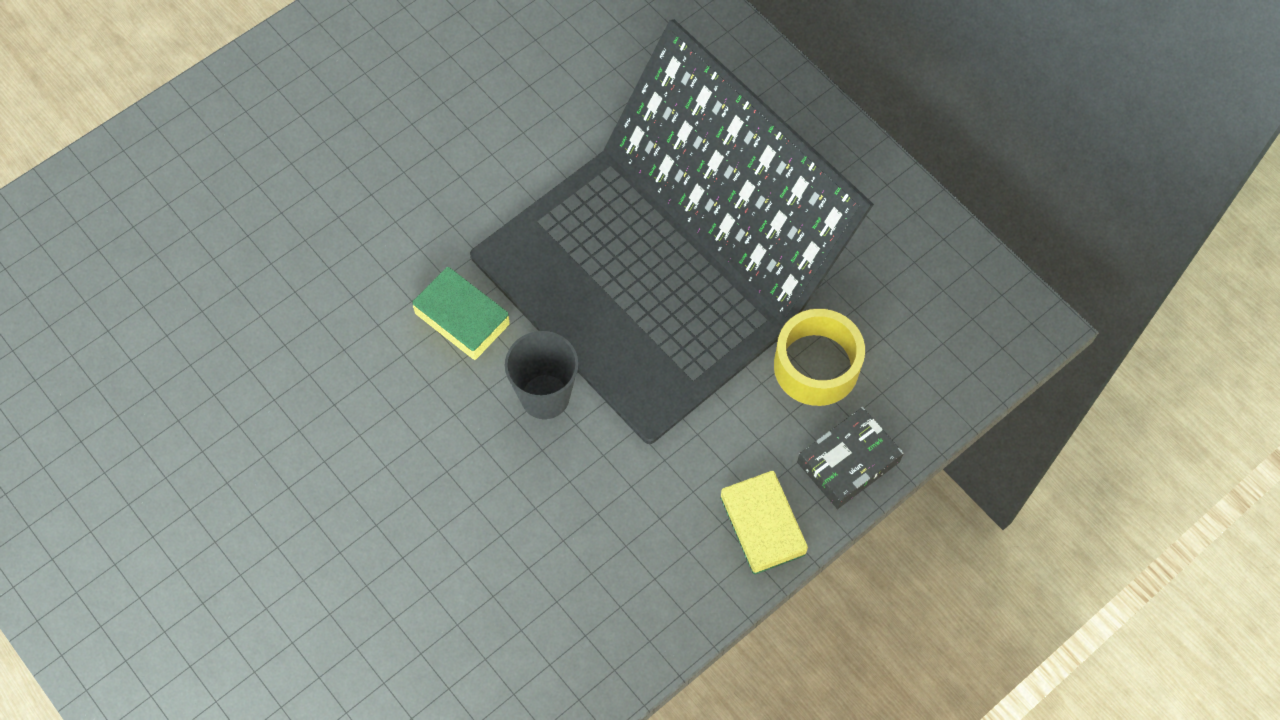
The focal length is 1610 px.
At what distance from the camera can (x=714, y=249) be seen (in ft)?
5.92

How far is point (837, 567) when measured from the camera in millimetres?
2605

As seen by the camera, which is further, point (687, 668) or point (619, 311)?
point (619, 311)

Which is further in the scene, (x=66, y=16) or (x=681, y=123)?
(x=66, y=16)

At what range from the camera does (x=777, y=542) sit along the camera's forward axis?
5.442 ft

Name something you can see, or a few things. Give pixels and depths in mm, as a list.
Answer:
- cup [542,372]: 1751 mm
- sponge [763,522]: 1667 mm

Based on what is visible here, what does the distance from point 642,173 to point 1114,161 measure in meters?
0.52

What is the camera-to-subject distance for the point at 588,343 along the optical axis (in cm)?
176.4

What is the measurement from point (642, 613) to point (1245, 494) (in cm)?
61.2

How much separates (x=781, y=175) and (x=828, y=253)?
0.10 m

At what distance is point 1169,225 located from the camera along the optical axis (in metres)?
1.76

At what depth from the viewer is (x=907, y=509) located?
2647 millimetres

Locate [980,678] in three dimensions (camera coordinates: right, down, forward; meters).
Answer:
(0.536, 0.502, 2.533)

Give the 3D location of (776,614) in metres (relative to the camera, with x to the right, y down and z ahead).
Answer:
(0.218, 0.407, 2.572)

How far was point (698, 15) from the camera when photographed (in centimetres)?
196.0

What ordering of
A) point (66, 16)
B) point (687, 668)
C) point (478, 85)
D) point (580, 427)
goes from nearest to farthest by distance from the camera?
point (687, 668) → point (580, 427) → point (478, 85) → point (66, 16)

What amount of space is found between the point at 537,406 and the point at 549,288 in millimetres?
164

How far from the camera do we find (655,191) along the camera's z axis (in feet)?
6.02
